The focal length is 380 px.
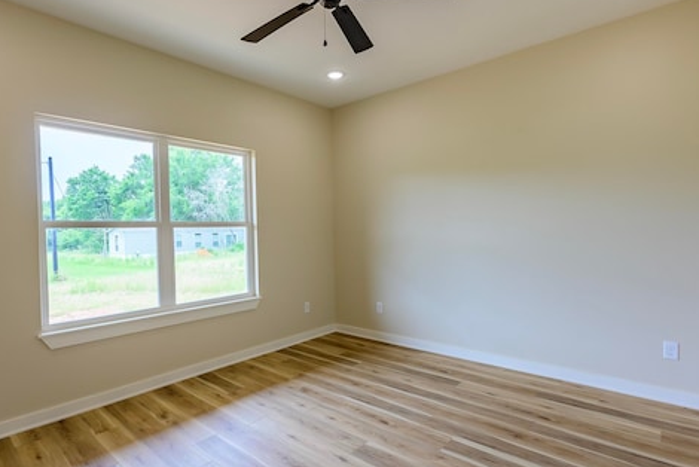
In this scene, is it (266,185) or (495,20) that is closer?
(495,20)

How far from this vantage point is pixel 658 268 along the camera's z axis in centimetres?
281

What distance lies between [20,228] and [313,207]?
8.96ft

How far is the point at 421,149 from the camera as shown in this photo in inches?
156

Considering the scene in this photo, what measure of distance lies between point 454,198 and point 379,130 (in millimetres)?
1177

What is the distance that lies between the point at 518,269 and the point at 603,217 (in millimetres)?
739

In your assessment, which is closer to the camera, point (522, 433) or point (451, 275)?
point (522, 433)

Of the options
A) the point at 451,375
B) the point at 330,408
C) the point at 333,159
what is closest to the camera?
the point at 330,408

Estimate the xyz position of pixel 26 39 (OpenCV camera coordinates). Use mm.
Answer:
(-2113, -1264, 2368)

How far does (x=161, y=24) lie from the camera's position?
2653 mm

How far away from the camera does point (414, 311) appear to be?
403cm

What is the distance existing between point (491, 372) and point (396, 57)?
2845mm

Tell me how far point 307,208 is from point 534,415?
2904 mm

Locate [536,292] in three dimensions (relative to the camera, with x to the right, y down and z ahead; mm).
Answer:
(1567, 501, 3307)

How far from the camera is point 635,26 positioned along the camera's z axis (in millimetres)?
2855

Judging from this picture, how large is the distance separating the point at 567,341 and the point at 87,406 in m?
3.69

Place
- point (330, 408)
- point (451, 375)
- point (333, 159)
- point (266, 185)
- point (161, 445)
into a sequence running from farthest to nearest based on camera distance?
point (333, 159) > point (266, 185) > point (451, 375) > point (330, 408) > point (161, 445)

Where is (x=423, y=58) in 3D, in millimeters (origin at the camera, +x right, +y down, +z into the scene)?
(635, -1533, 3406)

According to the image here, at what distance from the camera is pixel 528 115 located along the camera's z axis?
10.9ft

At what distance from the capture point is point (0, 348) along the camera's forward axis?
2.24 metres

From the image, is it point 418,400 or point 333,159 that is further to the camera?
point 333,159

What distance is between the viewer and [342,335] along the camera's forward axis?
14.9ft

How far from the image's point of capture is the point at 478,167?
3.60 m
